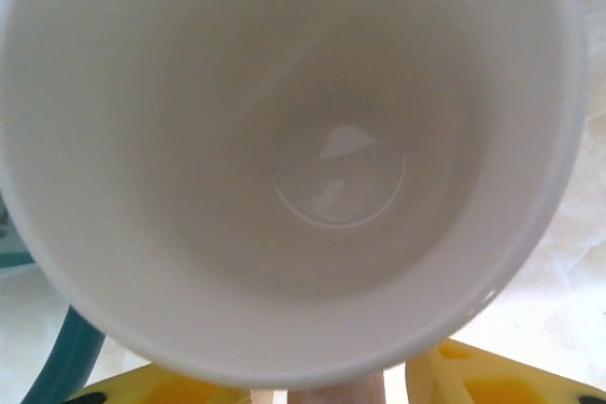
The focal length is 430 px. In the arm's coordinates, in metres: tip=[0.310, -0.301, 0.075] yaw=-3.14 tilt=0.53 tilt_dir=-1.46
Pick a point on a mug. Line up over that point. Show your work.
Mug: pixel (323, 151)
Spot straight below the gripper: (350, 303)
Offset right in the image ≈ -0.009 m
Offset up in the image ≈ 0.053 m
Image right, in the arm's axes = (cos(yaw), sin(yaw)) = (cos(-3.14), sin(-3.14)) = (-1.000, -0.002)
Image up, in the arm's axes = (-sin(yaw), cos(yaw)) = (0.002, -1.000)
Move = offset right · image right + offset up · image up = -0.009 · (-1.000, -0.002) + 0.053 · (0.002, -1.000) = (0.009, -0.053) m
Target = tip + move = (0.310, -0.301) + (0.009, -0.053) = (0.319, -0.354) m
Length of the move = √(0.009² + (-0.053)²) = 0.054 m
Lined up before the move (within 0.02 m)? 0.054 ≥ 0.02, so no
